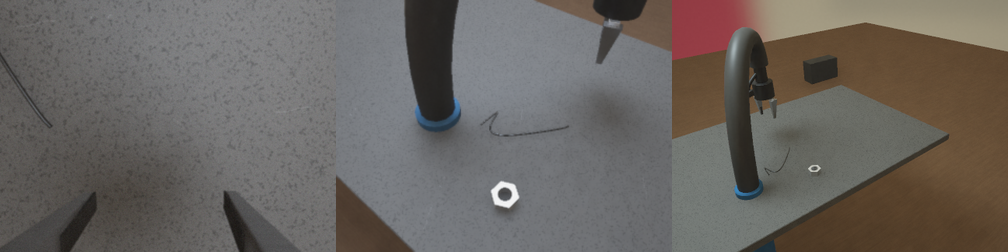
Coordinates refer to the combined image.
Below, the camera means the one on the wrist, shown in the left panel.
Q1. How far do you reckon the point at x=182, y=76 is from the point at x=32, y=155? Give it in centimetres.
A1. Approximately 17.0 cm.

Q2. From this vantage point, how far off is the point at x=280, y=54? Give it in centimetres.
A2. About 19.5 cm.

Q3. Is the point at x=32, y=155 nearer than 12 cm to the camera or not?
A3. no

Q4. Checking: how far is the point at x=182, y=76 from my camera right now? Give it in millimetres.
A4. It's 206 mm away.

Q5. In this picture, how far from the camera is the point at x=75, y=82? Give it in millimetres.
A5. I'd estimate 215 mm.

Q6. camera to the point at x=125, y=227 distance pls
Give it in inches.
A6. It's roughly 9.5 in from the lens.

